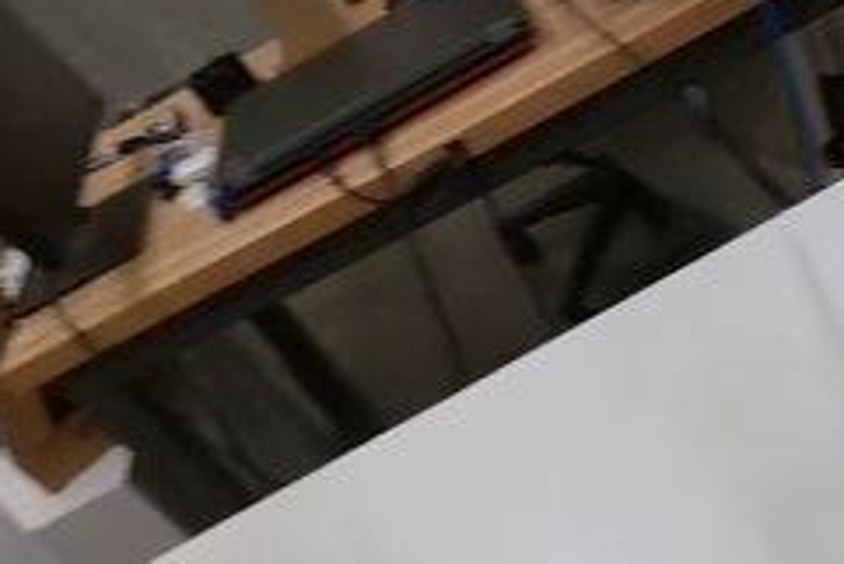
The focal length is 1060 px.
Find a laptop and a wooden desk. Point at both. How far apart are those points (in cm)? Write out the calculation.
Laptop: at (365, 71), depth ≈ 104.2 cm
Wooden desk: at (464, 117), depth ≈ 95.6 cm
Difference across the image ≈ 12.1 cm
Depth difference = 104.2 - 95.6 = 8.6 cm
Total distance = √(difference across the image² + depth difference²) = √(12.1² + 8.6²) = 14.8 cm
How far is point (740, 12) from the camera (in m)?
0.921
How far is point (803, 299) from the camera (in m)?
0.491
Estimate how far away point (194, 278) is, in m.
0.989
